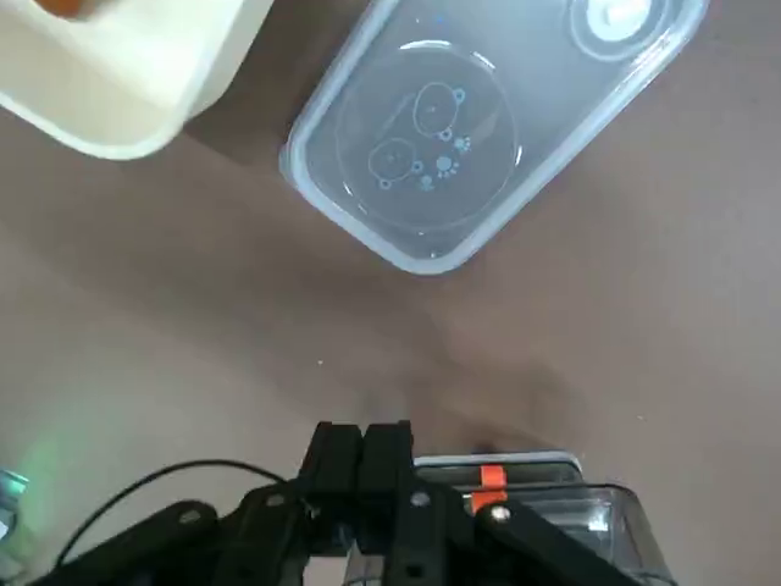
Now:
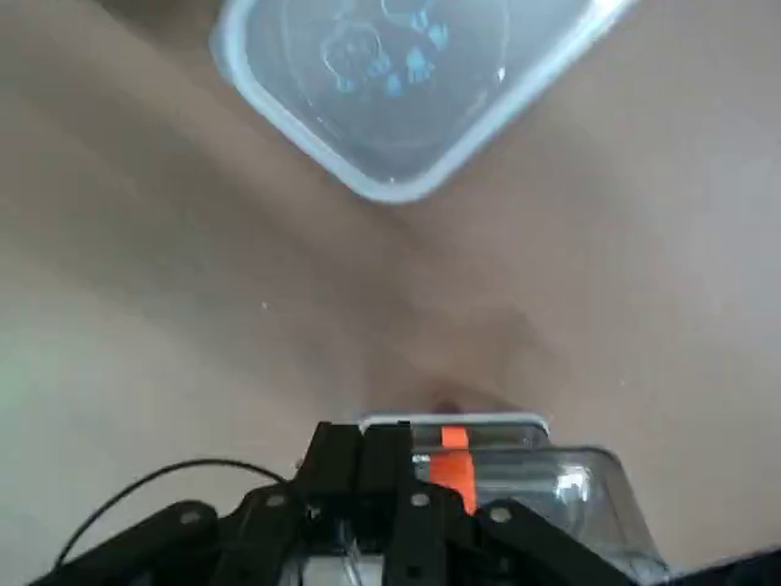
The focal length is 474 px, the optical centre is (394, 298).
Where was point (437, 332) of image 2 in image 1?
[473, 382]
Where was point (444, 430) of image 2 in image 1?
[483, 469]
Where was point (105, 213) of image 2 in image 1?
[188, 291]
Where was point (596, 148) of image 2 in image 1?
[603, 222]
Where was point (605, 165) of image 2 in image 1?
[613, 235]
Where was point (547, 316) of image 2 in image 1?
[572, 365]
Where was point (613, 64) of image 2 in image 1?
[610, 156]
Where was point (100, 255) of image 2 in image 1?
[183, 326]
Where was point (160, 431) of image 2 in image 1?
[227, 476]
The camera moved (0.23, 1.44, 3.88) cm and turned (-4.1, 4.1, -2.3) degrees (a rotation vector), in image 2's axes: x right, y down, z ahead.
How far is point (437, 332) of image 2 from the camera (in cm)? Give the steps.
In image 1: (473, 382)
Lens distortion: small
Without the rotation = (473, 382) rotated by (4.1, -4.1, 2.3) degrees = (435, 349)
Disparity in y = 349 - 332 = 17 px
Pixels from centre = 349 - 298 = 51 px
Depth = (focal length * move down - pixels from centre * move ahead) / disparity = (474 * 1.44 - 51 * 3.88) / 17 = (682.56 - 197.88) / 17 = 484.68 / 17 = 28.5 cm
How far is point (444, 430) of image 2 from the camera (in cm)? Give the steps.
In image 1: (483, 469)
Lens distortion: small
Without the rotation = (483, 469) rotated by (4.1, -4.1, 2.3) degrees = (441, 433)
Disparity in x = 441 - 444 = -3 px, too small to triangulate
Depth by eye ≈ 29.5 cm
